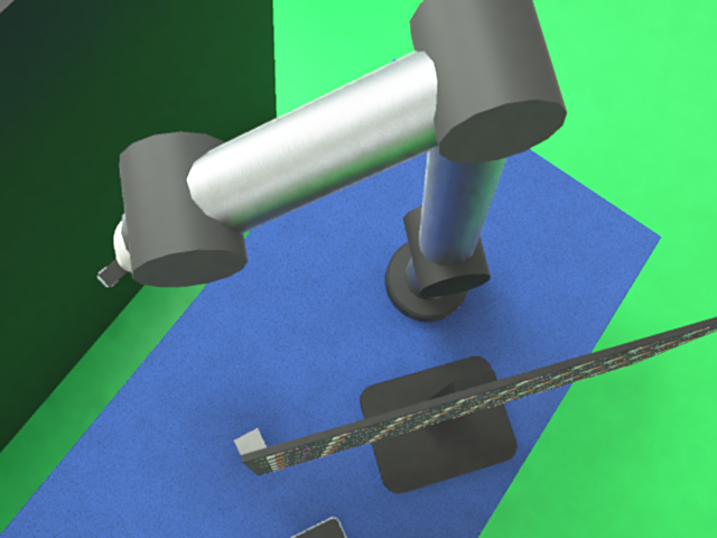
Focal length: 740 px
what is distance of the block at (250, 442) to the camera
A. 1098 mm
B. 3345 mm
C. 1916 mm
A
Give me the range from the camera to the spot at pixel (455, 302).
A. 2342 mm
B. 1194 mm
B
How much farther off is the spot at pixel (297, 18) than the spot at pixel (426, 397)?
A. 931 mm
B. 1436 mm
A
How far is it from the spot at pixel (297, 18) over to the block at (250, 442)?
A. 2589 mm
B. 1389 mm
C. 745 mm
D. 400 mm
B
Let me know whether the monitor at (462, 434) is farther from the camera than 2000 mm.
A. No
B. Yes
A
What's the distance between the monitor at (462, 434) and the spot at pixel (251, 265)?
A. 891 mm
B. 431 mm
B
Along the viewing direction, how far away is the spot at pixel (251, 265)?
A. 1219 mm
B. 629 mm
A
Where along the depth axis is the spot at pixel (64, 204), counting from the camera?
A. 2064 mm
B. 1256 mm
B
